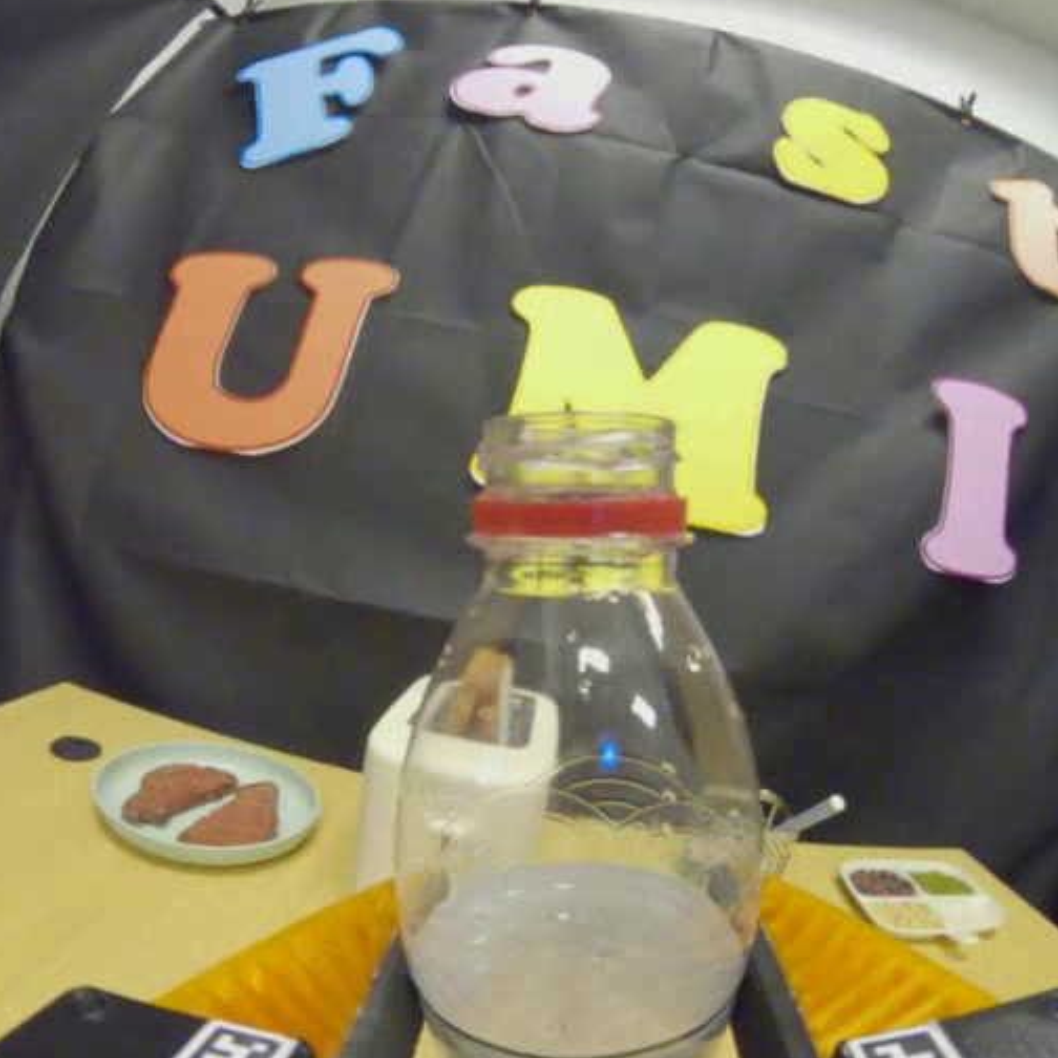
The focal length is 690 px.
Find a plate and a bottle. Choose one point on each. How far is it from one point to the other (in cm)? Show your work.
Plate: at (152, 836), depth ≈ 40.3 cm
Bottle: at (582, 800), depth ≈ 8.8 cm
Difference in the image plane ≈ 34.4 cm
Depth difference = 40.3 − 8.8 = 31.5 cm
Straight-line distance = √(difference in the image plane² + depth difference²) = √(34.4² + 31.5²) = 46.6 cm
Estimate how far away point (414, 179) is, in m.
0.734
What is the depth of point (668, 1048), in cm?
8.9
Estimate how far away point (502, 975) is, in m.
0.088
